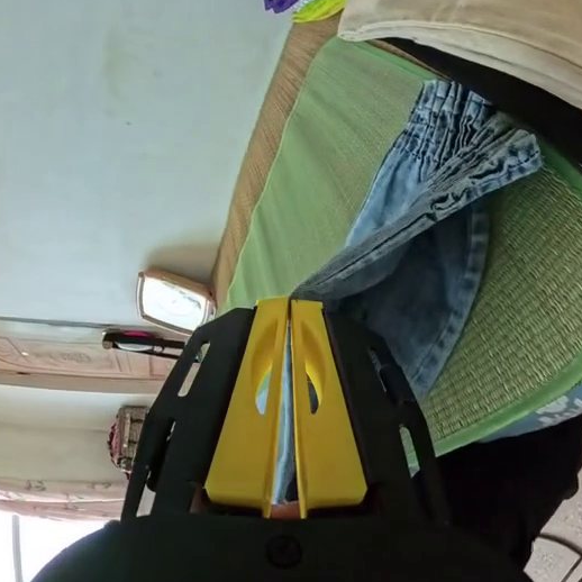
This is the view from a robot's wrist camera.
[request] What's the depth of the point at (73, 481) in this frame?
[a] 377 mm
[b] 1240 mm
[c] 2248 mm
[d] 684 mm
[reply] [c]
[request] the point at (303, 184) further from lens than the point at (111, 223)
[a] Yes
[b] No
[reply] [b]
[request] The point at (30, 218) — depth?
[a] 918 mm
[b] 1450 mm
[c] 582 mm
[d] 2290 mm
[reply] [a]
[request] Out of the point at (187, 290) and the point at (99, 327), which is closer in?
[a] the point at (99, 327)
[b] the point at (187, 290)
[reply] [b]
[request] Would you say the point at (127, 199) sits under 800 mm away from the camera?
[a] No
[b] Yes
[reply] [a]
